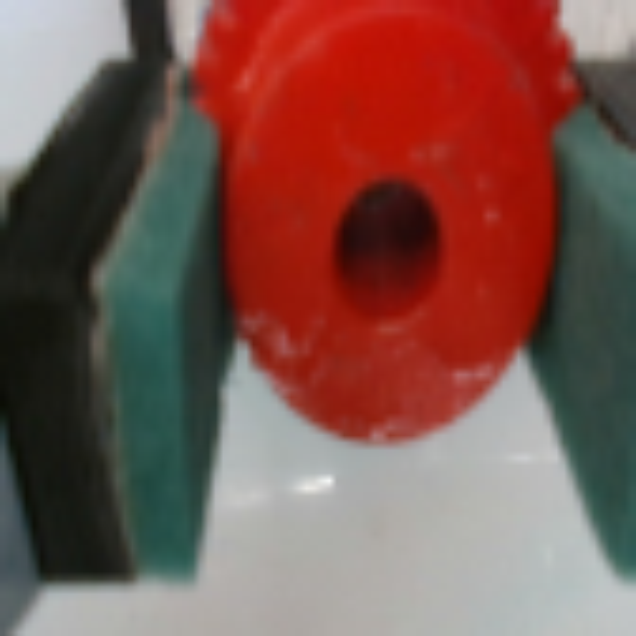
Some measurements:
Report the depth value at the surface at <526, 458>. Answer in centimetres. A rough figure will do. 35 centimetres
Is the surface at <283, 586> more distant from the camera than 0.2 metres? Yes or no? Yes
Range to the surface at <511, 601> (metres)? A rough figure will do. 0.40 metres
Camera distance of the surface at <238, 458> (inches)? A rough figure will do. 14 inches
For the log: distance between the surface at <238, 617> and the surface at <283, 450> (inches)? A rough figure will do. 6 inches
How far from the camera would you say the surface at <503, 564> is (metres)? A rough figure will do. 0.38 metres
